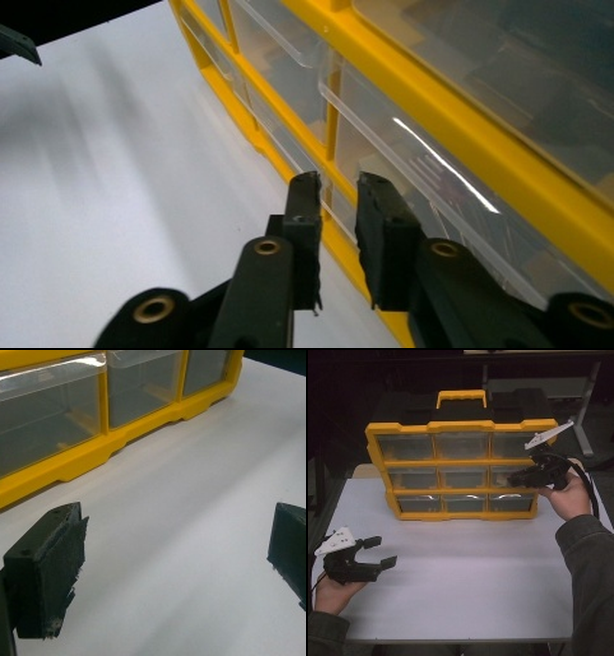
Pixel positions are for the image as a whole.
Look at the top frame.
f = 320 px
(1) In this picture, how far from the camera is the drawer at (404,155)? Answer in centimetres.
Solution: 11.6 cm, roughly.
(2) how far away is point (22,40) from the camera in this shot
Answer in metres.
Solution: About 0.277 m from the camera.
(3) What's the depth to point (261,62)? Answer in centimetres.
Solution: 21.4 cm, roughly.
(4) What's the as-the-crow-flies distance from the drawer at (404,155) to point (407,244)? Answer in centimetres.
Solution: It comes to 4.8 cm.
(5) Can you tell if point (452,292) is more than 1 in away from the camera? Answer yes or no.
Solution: Yes.
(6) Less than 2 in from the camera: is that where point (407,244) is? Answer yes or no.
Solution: No.
